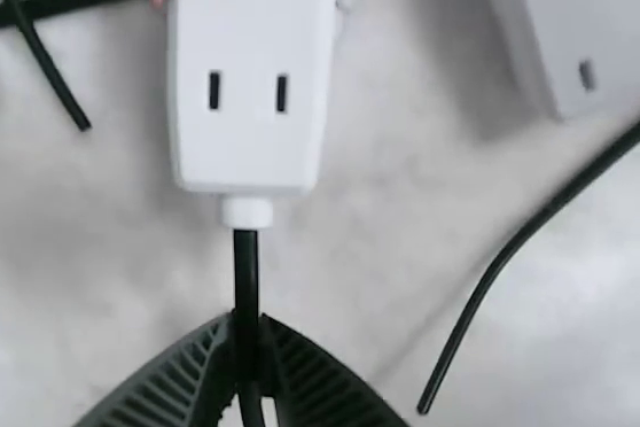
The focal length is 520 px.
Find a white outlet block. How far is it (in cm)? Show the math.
Position in the image: (248, 74)
Edges: (168, 77), (329, 77)
Apparent size = 329 - 168 = 161 px
Physical size ≈ 3.1 cm
Depth = focal length × physical size / apparent size = 520 × 3.1 / 161 = 10.0 cm
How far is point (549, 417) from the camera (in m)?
0.17
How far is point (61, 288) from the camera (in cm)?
15.3
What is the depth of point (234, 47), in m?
0.09
